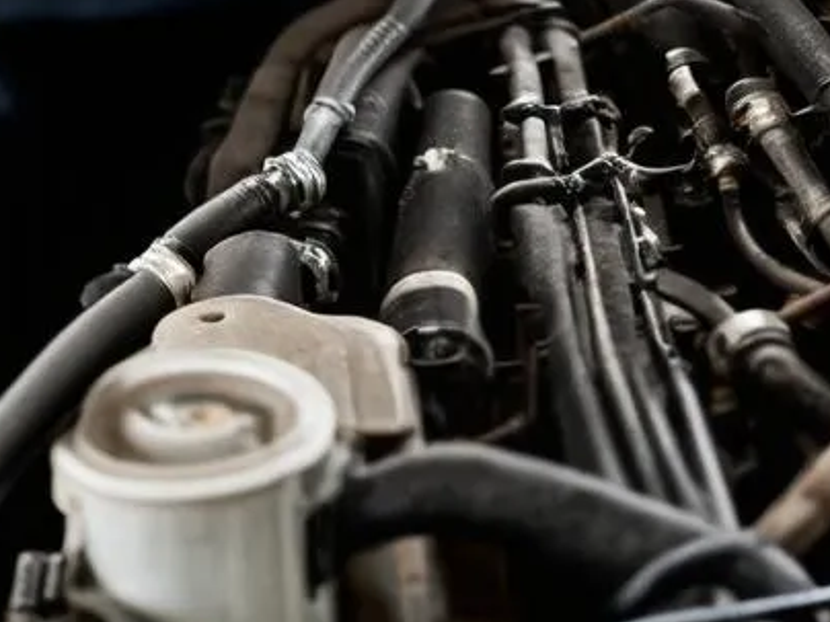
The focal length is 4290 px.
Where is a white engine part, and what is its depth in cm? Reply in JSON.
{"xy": [212, 534], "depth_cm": 117.8}
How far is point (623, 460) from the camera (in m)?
1.274
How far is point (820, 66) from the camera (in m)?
1.464
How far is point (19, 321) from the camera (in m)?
1.789
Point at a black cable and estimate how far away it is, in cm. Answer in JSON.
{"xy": [138, 311], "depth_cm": 137.2}
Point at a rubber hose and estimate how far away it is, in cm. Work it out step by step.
Pixel: (526, 516)
Endpoints: (346, 485), (796, 579)
Size in the image = √((796 − 346)² + (579 − 485)²) = 460 px
Real size ≈ 13.0 cm
Distance from the camera = focal length × real size / size in the image = 4290 × 13.0 / 460 = 121.2 cm
